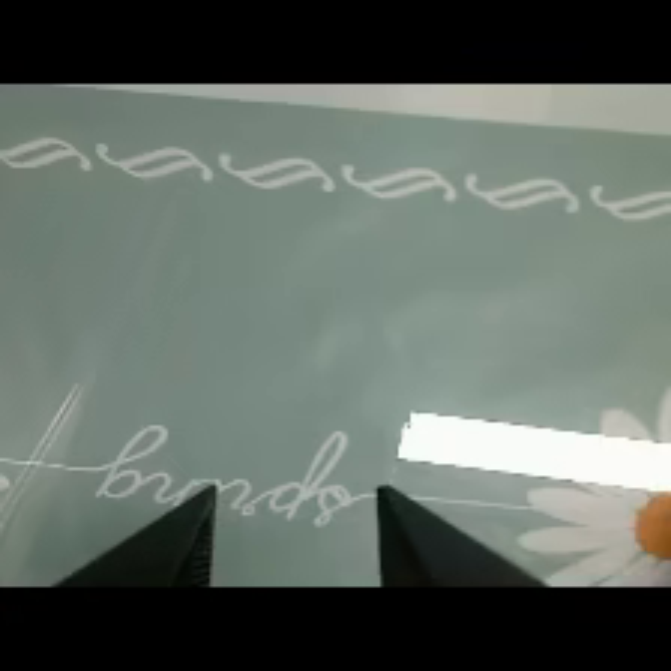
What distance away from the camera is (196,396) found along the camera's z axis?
0.807 feet

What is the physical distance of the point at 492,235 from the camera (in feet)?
0.690

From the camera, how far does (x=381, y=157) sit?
0.201 meters

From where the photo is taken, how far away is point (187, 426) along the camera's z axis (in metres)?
0.253

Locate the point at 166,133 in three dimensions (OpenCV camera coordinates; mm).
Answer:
(-37, -71, 202)

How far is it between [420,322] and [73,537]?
170mm

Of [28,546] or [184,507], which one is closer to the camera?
[184,507]

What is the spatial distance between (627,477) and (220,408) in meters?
0.149

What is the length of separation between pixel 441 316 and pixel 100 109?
0.400ft

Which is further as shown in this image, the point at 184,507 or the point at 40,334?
the point at 40,334

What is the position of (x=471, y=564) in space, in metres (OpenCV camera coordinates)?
(0.037, 0.039, 0.142)

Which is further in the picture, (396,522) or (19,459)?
(19,459)

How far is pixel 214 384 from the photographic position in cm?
24.3

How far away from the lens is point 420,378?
23.6cm

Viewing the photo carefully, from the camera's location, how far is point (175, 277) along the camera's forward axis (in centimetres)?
22.4

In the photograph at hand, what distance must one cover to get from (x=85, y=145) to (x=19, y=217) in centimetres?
3.3

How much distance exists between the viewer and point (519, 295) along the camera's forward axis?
0.719 feet

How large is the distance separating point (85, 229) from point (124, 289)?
0.023 meters

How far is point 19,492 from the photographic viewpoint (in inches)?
10.91

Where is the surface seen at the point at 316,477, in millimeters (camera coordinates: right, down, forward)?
(9, 39, 260)

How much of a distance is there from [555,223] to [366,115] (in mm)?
66
